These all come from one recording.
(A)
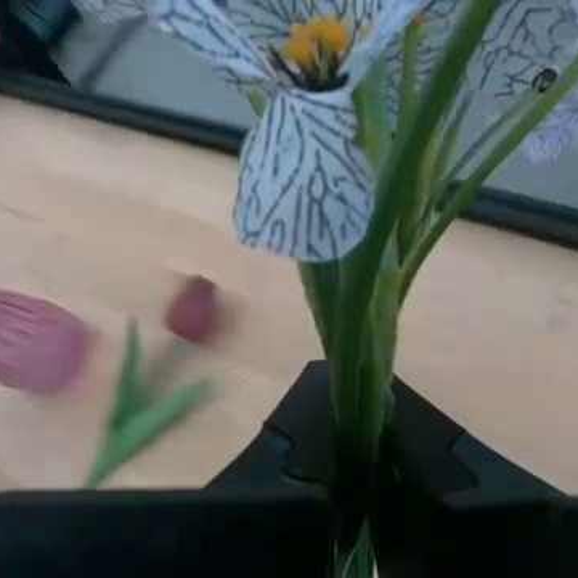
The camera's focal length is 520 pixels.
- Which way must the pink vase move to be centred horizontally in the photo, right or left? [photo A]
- Right.
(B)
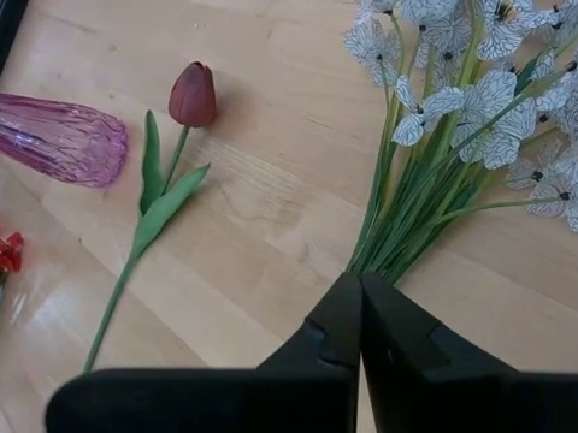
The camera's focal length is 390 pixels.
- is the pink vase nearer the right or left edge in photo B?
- Left.
